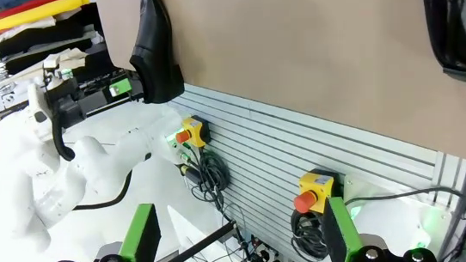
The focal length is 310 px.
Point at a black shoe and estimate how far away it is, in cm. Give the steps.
Position in the image: (152, 58)
Endpoints: (141, 1), (164, 102)
Apparent size = sqrt((164 - 141)^2 + (102 - 1)^2) = 104 px
Actual size ≈ 24.1 cm
Depth = focal length * actual size / apparent size = 310 * 24.1 / 104 = 71.8 cm
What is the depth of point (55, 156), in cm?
59.1
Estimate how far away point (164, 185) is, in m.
1.48
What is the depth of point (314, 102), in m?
0.45
